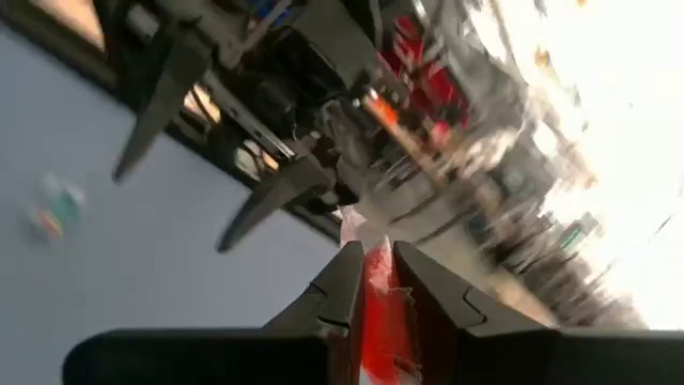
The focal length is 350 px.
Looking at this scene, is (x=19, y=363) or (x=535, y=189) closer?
(x=19, y=363)

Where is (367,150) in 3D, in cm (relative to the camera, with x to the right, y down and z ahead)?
(25.9, -51.2, 405.3)

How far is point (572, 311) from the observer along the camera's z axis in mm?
3982

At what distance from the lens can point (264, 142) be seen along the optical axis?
229 mm

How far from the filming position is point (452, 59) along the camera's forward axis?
4.045m

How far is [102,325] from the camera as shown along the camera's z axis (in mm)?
286

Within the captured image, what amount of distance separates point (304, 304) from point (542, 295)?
4.776 m

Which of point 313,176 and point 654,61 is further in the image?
point 654,61

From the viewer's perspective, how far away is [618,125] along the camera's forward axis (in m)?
3.529

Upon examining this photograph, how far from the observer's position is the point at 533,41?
370.7 cm

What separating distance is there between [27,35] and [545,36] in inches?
171.38

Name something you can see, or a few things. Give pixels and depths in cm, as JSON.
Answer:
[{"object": "red candy", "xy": [382, 288], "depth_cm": 8.8}]

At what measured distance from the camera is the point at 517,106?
3890 mm

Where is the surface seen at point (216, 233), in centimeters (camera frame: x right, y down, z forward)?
(-16.7, 5.1, 45.1)

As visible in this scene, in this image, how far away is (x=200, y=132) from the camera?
0.525 metres

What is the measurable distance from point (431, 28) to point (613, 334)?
4584mm

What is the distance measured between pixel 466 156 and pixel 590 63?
1519 mm

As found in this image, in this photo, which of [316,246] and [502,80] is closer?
[316,246]
